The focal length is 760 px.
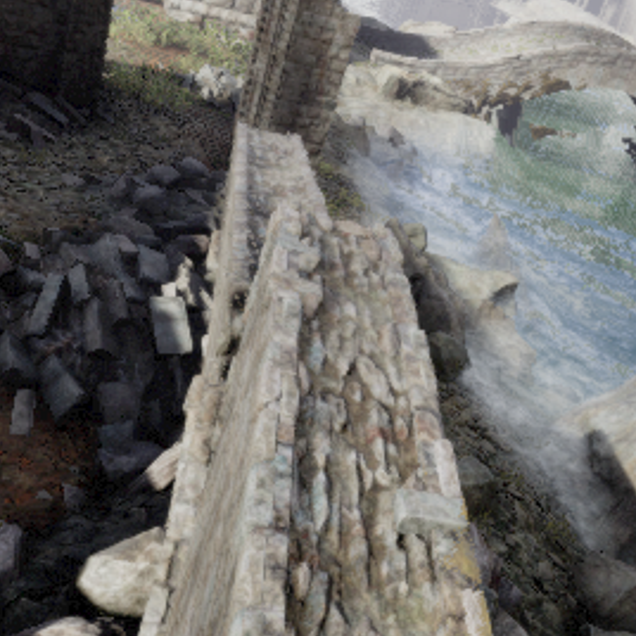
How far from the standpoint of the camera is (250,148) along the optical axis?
33.1 feet

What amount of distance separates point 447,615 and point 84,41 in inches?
504

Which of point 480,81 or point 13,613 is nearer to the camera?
point 13,613

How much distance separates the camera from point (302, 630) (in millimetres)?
2660

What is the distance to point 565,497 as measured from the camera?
1040 cm

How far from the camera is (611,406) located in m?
11.6

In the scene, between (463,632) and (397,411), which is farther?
(397,411)

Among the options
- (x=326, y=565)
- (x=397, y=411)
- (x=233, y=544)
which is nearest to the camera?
(x=326, y=565)

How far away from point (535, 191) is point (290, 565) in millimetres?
24356

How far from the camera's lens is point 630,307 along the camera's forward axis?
19.8 m

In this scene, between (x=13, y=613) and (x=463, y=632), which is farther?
(x=13, y=613)

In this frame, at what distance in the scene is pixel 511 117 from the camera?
28609 millimetres

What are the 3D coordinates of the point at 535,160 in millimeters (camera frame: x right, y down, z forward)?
(8540, -6189, 28322)

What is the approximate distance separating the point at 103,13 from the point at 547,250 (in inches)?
538

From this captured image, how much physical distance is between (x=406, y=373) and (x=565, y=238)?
2034 centimetres

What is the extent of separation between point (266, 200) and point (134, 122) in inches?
307

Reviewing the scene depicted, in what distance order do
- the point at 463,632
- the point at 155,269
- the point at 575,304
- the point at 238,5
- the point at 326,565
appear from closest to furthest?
the point at 463,632 → the point at 326,565 → the point at 155,269 → the point at 575,304 → the point at 238,5

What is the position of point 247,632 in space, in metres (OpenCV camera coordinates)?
(-0.18, 0.90, 2.53)

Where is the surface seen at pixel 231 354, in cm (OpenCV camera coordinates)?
(-55, 21, 553)

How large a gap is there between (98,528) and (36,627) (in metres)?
1.15

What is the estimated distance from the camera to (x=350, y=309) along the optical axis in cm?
437

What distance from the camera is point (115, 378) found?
821cm

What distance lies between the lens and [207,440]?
17.0 feet
